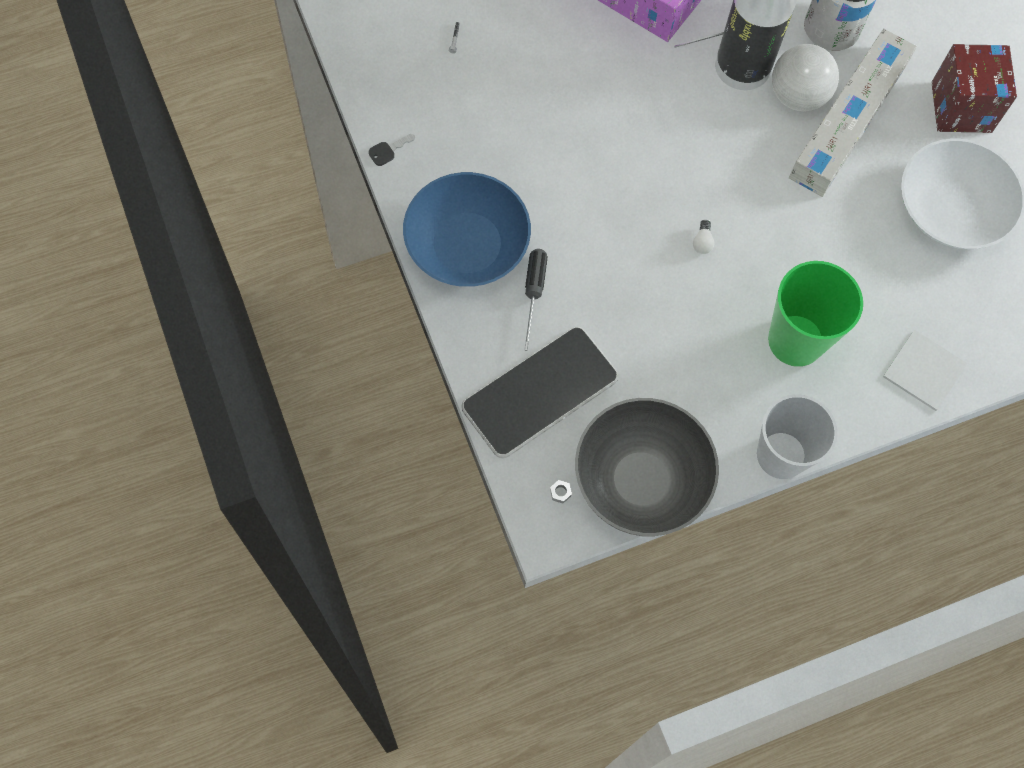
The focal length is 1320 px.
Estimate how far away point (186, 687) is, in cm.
213.5
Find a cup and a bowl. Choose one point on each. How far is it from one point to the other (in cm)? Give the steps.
Cup: at (814, 311), depth ≈ 138.2 cm
Bowl: at (466, 229), depth ≈ 142.5 cm
Offset across the image ≈ 37.6 cm
Depth offset = 142.5 - 138.2 = 4.3 cm
Total distance = sqrt(offset across the image^2 + depth offset^2) = sqrt(37.6^2 + 4.3^2) = 37.8 cm
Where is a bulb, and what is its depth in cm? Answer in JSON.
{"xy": [704, 238], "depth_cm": 140.8}
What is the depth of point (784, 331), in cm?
131.2
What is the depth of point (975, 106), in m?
1.439
